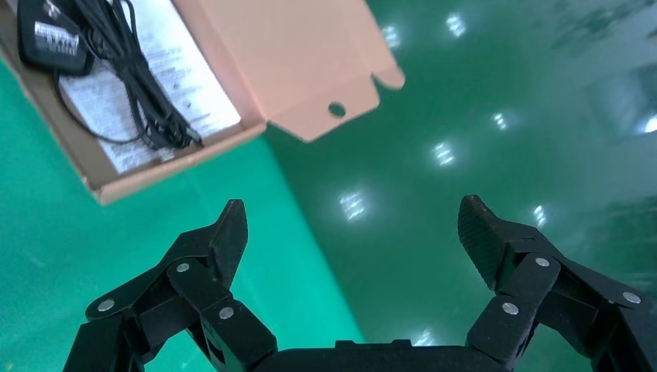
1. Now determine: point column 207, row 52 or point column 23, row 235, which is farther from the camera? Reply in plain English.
My answer is point column 207, row 52.
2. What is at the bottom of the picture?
It is a black robotic gripper with two open fingers.
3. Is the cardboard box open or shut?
The cardboard box is open.
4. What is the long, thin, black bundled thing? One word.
Cable
